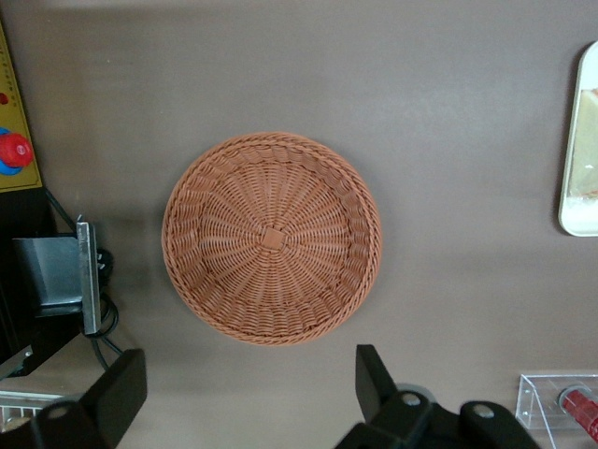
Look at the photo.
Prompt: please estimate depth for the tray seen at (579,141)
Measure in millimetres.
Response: 497 mm

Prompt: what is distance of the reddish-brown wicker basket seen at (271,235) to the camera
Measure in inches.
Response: 20.4 in

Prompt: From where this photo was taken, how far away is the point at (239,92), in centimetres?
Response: 49.3 cm

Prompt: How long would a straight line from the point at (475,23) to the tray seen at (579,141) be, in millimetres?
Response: 217 mm

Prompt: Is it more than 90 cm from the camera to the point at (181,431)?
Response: no

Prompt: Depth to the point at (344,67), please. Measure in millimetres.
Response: 485 mm

